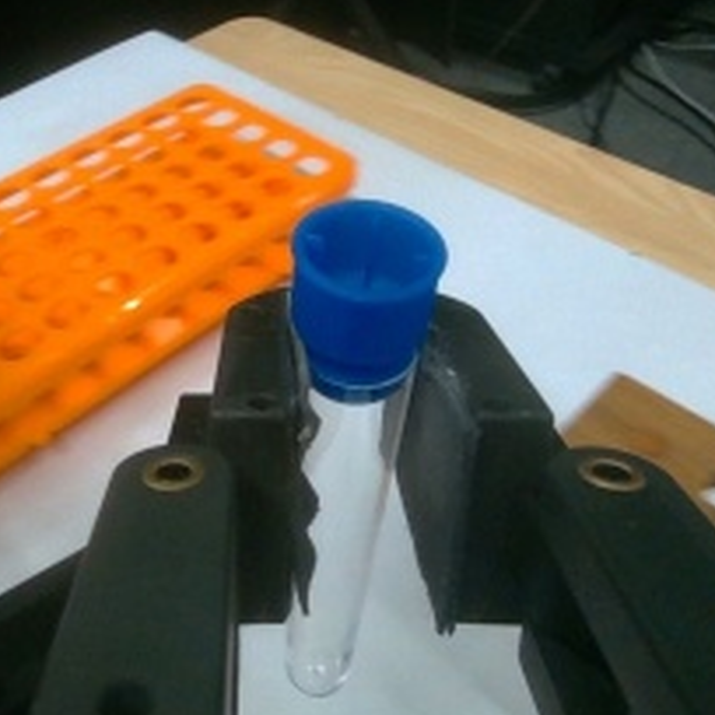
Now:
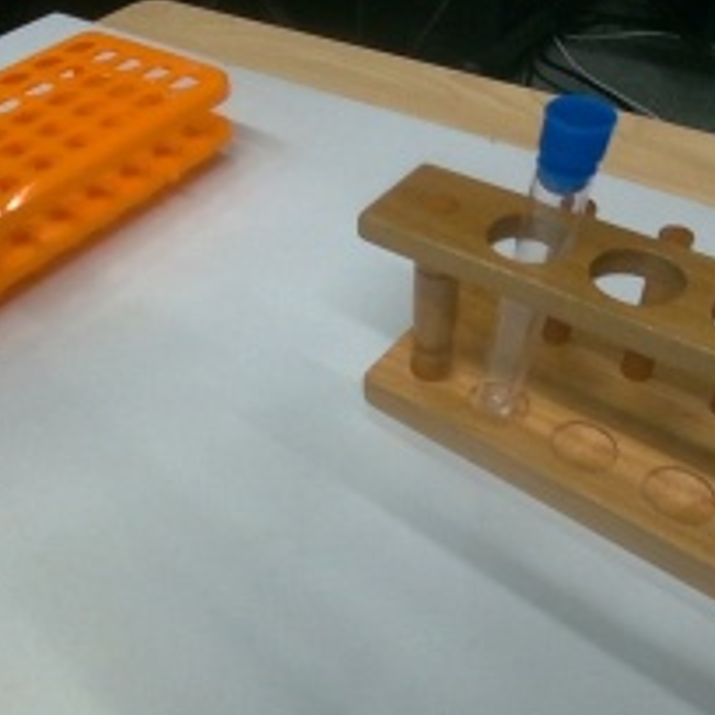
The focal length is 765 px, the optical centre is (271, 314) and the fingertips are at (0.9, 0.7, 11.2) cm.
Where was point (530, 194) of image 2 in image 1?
out of view
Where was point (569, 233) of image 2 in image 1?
out of view
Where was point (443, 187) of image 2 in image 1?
[644, 415]
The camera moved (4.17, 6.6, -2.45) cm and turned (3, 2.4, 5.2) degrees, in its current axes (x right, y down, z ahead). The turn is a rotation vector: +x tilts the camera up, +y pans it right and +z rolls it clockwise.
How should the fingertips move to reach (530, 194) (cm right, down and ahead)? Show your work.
Same point in image 1: out of view, so can't triangulate
Estimated depth ~ 19.5 cm
Right of the camera = (x - centre x) * depth / focal length = (530 - 271) * 19.5 / 765 = 6.6 cm
Down from the camera = (y - centre y) * depth / focal length = (194 - 314) * 19.5 / 765 = -3.1 cm
From the fingertips = (right, down, depth) - fingertips = (6.6, -3.1, 19.5) - (0.9, 0.7, 11.2) = (5.7, -3.8, 8.3) cm
Between the fingers? no
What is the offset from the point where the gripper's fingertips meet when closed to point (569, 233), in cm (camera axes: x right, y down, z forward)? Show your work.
Same point in image 1: out of view, so can't triangulate
Estimated depth ~ 19.3 cm
Right of the camera = (x - centre x) * depth / focal length = (569 - 271) * 19.3 / 765 = 7.5 cm
Down from the camera = (y - centre y) * depth / focal length = (233 - 314) * 19.3 / 765 = -2.0 cm
From the fingertips = (right, down, depth) - fingertips = (7.5, -2.0, 19.3) - (0.9, 0.7, 11.2) = (6.6, -2.7, 8.1) cm
Between the fingers? no
